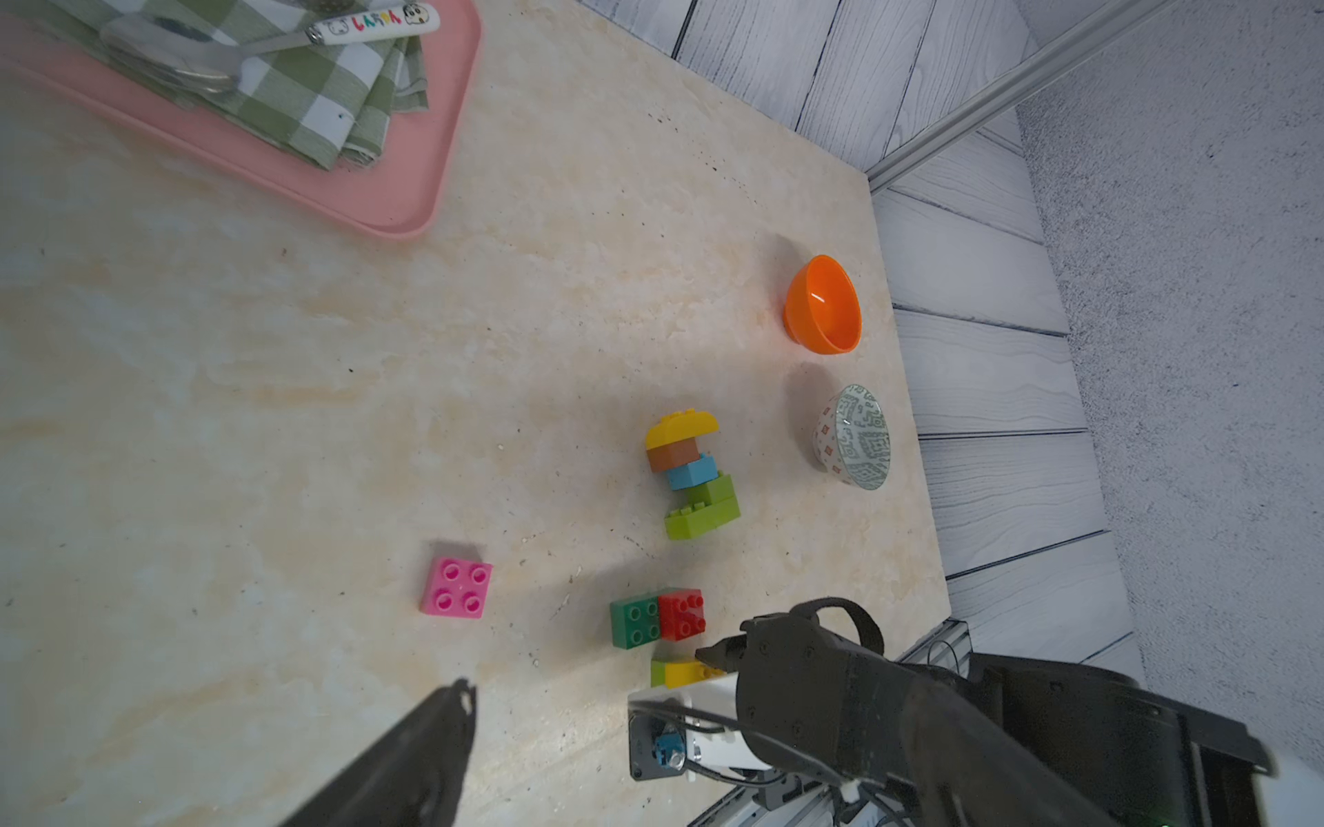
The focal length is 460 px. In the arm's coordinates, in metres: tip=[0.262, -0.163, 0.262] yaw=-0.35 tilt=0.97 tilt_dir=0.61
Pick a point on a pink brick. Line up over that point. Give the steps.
Pink brick: at (457, 587)
Going straight down, the gripper lands at: (415, 617)
Offset right in the picture ≈ 0.016 m
Offset up in the picture ≈ 0.017 m
Picture right, in the arm's axes = (cos(yaw), sin(yaw)) = (cos(-0.35), sin(-0.35)) = (0.939, -0.343)
Picture up, in the arm's axes = (-sin(yaw), cos(yaw)) = (0.343, 0.939)
Move = offset right * picture right + offset up * picture up = 0.016 * (0.939, -0.343) + 0.017 * (0.343, 0.939) = (0.021, 0.010) m
Goal = tip + move = (0.262, -0.163) + (0.021, 0.010) = (0.283, -0.153) m
Distance to move = sqrt(0.021^2 + 0.010^2) = 0.023 m
Lined up before moving (within 0.02 m)? 0.023 >= 0.02, so no
